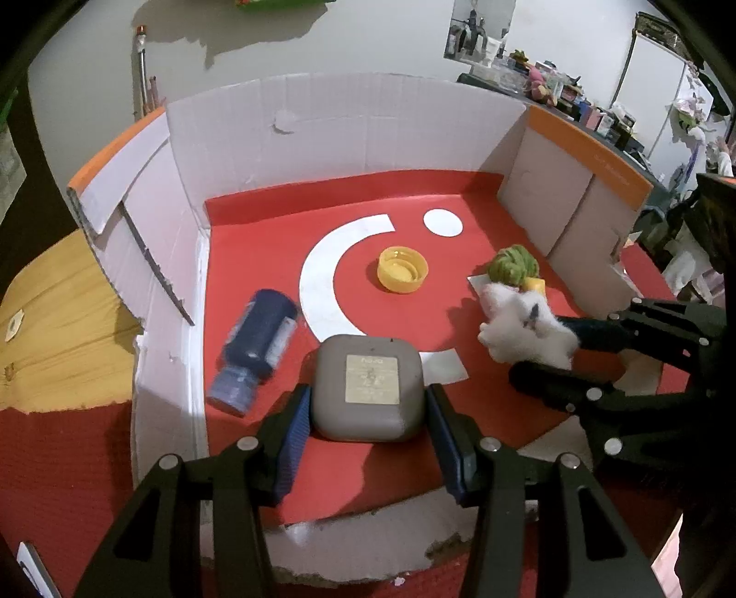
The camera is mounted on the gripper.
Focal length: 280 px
Operator: Can you estimate how far the spot at pixel (416, 329) is from the spot at pixel (185, 333)?
[A] 20.8 cm
[B] 13.1 cm
Robot: [B]
Operator: Measure the straight-line distance from the spot at pixel (339, 436) to the spot at pixel (577, 220).
[A] 21.6 cm
[B] 14.9 cm
[C] 31.3 cm
Robot: [A]
Operator: Can you tell if the spot at pixel (577, 220) is more than 36 cm away from the camera?
[A] No
[B] Yes
Robot: [A]
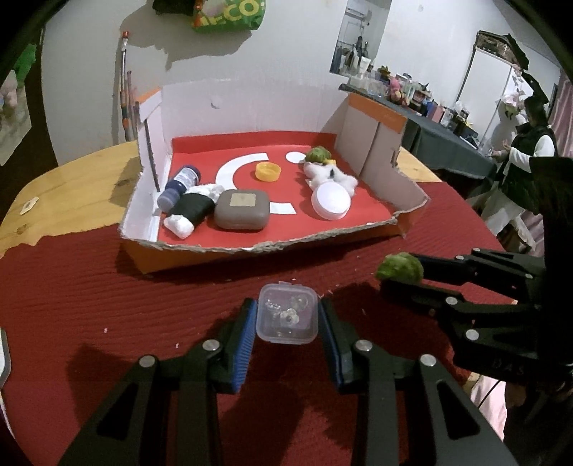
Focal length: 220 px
Operator: Can you estimate how far the spot at pixel (317, 424) is from the spot at pixel (356, 204)?
[A] 47.3 cm
[B] 21.8 cm
[C] 4.6 cm
[D] 10.0 cm
Robot: [B]
Operator: Measure the straight-line distance from the spot at pixel (208, 149) to the spot at pixel (316, 279).
[A] 41.3 cm
[B] 23.6 cm
Robot: [B]
Operator: Can you tell if the spot at pixel (356, 204) is more than 60 cm away from the camera?
[A] No
[B] Yes
Robot: [A]
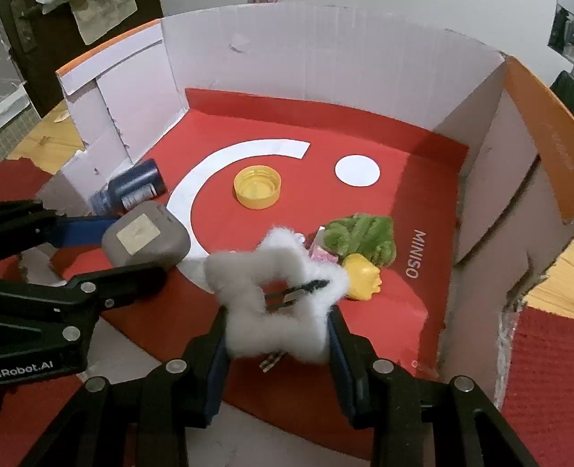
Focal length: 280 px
Operator: Can you estimate how far the spot at pixel (102, 244) is from the spot at pixel (487, 386)?
[A] 31.8 cm
[B] 50.2 cm
[C] 79.2 cm
[D] 20.2 cm
Robot: [D]
Operator: Measure the straight-line distance from the spot at pixel (287, 362) to the spot at pixel (244, 33).
[A] 22.4 cm
[B] 42.7 cm
Robot: [A]
Operator: Can you tell if the spot at pixel (265, 322) is more than 4.4 cm away from the camera?
[A] Yes
[B] No
Robot: [A]
